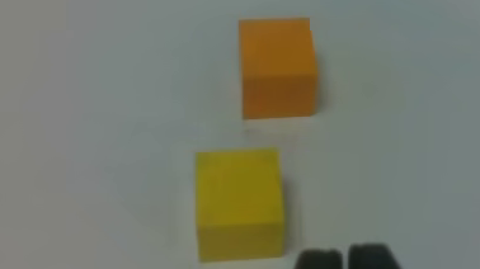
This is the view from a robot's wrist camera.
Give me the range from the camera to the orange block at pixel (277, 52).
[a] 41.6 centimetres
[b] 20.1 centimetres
[a] 41.6 centimetres

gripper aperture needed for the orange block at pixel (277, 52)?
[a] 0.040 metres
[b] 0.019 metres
[a] 0.040 metres

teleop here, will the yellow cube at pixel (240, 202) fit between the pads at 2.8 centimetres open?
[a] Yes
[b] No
[b] No

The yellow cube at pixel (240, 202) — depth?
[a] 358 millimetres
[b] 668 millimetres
[a] 358 millimetres

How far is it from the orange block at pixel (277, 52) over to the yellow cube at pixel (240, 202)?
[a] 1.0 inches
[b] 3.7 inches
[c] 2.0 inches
[b] 3.7 inches

